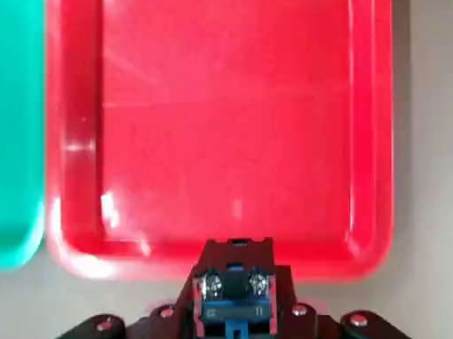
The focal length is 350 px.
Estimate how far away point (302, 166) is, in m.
0.275
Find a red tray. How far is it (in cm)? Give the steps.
Pixel: (219, 79)
Edges: (48, 112), (391, 112)
Span in pixels = 391 - 48 = 343 px
Real span ≈ 25.9 cm
Depth = focal length * real span / span in pixels = 350 * 25.9 / 343 = 26.4 cm
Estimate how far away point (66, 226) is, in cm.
26.8
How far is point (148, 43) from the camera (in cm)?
28.7
